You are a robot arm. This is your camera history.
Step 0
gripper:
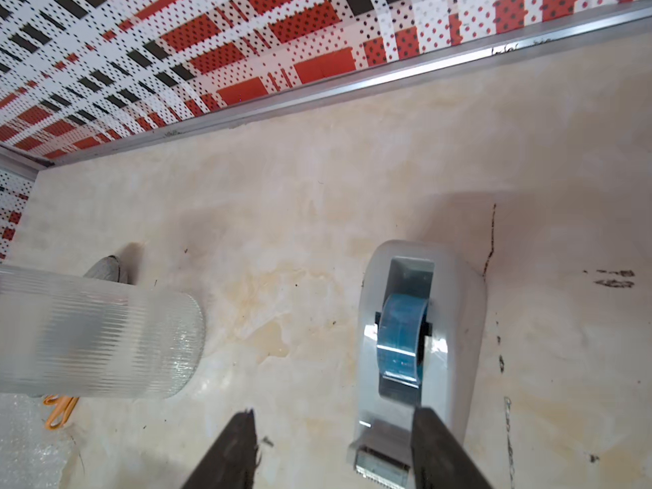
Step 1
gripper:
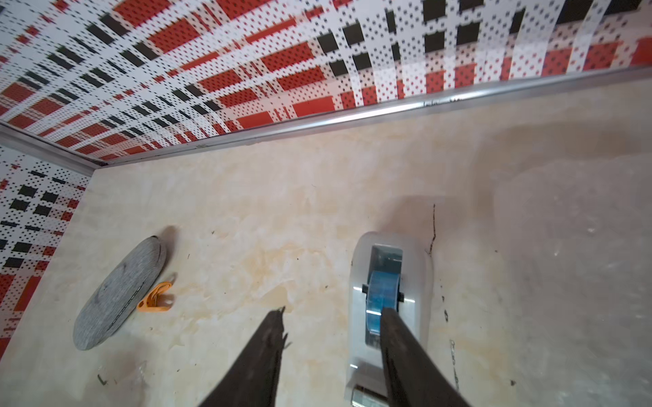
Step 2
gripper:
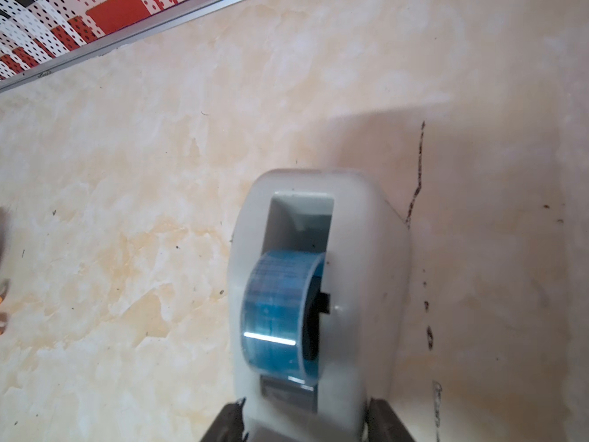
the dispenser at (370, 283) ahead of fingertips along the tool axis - 12 mm
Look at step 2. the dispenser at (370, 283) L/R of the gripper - right
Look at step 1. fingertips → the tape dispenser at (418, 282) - 86 mm
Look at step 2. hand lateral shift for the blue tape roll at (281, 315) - 6 mm left
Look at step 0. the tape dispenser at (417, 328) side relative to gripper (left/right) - right
